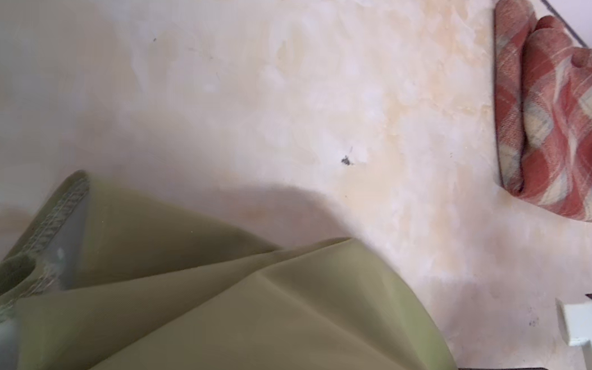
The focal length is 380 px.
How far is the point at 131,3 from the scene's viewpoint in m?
0.21

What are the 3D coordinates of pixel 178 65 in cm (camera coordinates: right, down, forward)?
(-6.3, -6.0, 22.0)

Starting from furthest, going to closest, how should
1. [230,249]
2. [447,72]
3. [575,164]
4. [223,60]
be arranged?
1. [575,164]
2. [447,72]
3. [223,60]
4. [230,249]

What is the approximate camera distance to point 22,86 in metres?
0.18

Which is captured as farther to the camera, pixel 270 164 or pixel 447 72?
pixel 447 72

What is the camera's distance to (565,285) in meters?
0.47

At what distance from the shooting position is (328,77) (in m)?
0.28

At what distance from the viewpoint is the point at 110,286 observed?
0.520 feet

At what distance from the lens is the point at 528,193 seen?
379mm

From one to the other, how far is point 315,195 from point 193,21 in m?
0.12

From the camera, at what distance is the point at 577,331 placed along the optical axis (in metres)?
0.24

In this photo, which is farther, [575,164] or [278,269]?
[575,164]

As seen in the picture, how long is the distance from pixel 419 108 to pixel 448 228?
10.7 centimetres

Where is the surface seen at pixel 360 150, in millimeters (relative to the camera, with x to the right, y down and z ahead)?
(51, -24, 290)

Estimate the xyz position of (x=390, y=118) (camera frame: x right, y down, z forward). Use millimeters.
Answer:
(80, -51, 314)

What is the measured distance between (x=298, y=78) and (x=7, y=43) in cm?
15.3

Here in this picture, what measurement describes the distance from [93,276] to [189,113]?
9.4 cm

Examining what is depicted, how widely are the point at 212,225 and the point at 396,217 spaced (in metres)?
0.16

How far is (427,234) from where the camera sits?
1.055 ft

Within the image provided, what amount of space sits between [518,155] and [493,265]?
11.5 cm

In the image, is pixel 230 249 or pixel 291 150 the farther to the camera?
pixel 291 150

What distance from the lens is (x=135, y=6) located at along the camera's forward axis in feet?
0.70

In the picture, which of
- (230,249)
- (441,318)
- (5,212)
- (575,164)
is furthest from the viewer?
(575,164)
